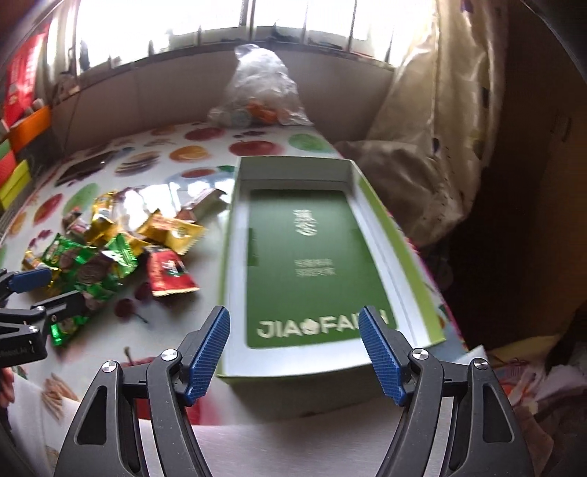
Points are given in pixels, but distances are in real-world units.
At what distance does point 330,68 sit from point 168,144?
47.4cm

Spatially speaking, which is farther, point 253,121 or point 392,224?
point 253,121

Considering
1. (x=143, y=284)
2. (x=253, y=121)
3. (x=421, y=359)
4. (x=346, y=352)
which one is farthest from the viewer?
(x=253, y=121)

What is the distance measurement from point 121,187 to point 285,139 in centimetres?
31.4

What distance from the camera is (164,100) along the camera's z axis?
1.439 ft

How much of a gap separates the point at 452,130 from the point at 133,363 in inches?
27.35

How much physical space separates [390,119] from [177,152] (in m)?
0.580

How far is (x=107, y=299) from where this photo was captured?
5.79 inches

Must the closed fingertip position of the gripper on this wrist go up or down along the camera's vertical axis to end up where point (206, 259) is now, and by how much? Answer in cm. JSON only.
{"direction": "up", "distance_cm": 2.7}

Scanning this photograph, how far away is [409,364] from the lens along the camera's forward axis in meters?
0.067

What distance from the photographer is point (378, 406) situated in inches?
4.80

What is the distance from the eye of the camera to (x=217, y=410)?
0.116m

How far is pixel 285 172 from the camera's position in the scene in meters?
0.279

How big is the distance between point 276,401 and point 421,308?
126 millimetres

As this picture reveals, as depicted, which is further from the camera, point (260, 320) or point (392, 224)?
point (392, 224)

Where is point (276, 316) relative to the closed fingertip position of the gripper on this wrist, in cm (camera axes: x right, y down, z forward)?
(-1.4, 1.4, 3.7)

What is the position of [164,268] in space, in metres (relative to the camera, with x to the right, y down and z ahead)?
(-0.105, 0.015, 0.163)

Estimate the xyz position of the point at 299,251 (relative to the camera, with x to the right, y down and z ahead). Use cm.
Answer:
(0.6, 0.1, 21.1)

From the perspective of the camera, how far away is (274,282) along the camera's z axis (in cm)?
18.6

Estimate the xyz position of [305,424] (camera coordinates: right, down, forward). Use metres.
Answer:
(0.009, 0.112, 0.113)

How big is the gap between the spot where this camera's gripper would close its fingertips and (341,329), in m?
0.054

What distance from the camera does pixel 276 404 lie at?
0.124 m

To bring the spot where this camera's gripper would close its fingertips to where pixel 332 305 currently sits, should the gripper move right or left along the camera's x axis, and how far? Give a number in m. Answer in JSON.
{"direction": "right", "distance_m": 0.031}

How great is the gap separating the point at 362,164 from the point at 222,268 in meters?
0.535

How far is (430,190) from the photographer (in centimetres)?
49.8

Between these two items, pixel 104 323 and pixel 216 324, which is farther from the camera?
pixel 104 323

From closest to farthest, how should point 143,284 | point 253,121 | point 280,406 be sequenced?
point 280,406 → point 143,284 → point 253,121
